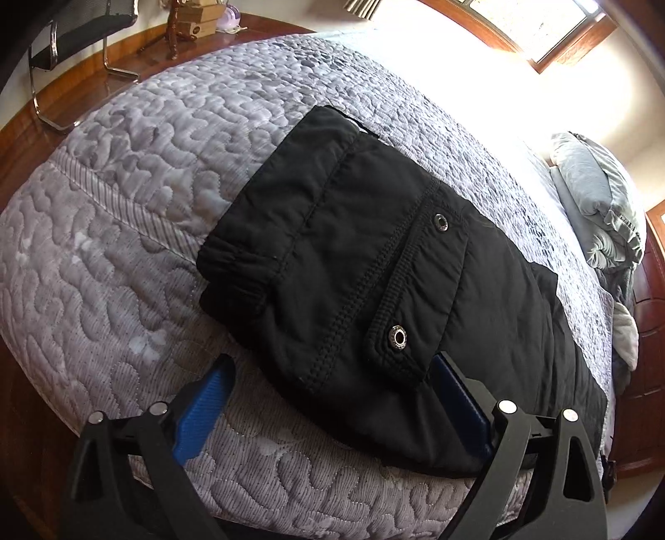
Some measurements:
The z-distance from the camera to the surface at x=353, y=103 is 0.276 m.
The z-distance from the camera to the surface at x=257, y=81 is 0.217 m.
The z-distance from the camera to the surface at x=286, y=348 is 0.094 m.
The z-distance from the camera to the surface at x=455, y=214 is 0.156 m.
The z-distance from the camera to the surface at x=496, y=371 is 0.141 m.
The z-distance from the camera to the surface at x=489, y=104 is 0.915 m.
